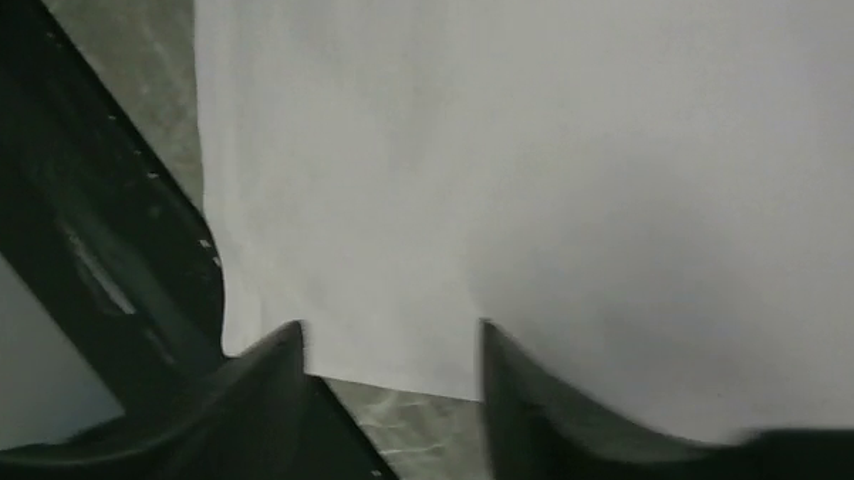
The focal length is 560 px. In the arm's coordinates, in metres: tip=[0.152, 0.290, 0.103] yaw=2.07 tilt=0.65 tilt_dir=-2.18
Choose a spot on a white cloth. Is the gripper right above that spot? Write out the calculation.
White cloth: at (571, 134)
Spot straight below the gripper: (471, 248)
Offset right in the picture ≈ 0.037 m
Offset up in the picture ≈ 0.047 m
Picture right, in the arm's axes = (cos(yaw), sin(yaw)) = (cos(2.07), sin(2.07)) = (-0.479, 0.878)
Picture up, in the arm's axes = (-sin(yaw), cos(yaw)) = (-0.878, -0.479)
Move = offset right · picture right + offset up · picture up = 0.037 · (-0.479, 0.878) + 0.047 · (-0.878, -0.479) = (-0.059, 0.010) m
New position = tip + move = (0.152, 0.290) + (-0.059, 0.010) = (0.093, 0.300) m
Distance to move = √((-0.059)² + 0.010²) = 0.060 m
Lined up (within 0.02 m)? 0.060 ≥ 0.02, so no
